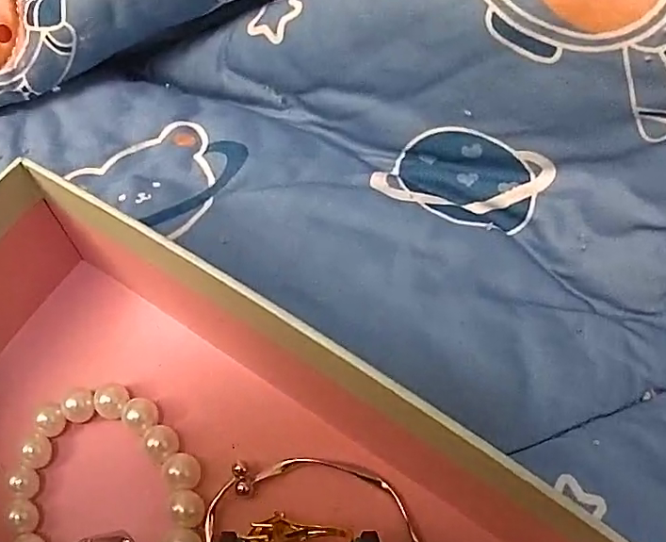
Estimate the true distance between the point at <326, 107> and the point at <327, 250>. 5.2 cm
What's the depth to the point at <460, 39>? 14.8 cm
Say the depth of the point at <214, 539>. 12.7 cm
What is the depth value of the point at <580, 414>? 14.7 cm
Tell me the distance between the camera and the point at <326, 107>. 18.7 cm
how far apart the point at <23, 24> and the point at <214, 539> 17.6 cm
Need depth of the point at <327, 250> from the camera. 16.7 cm
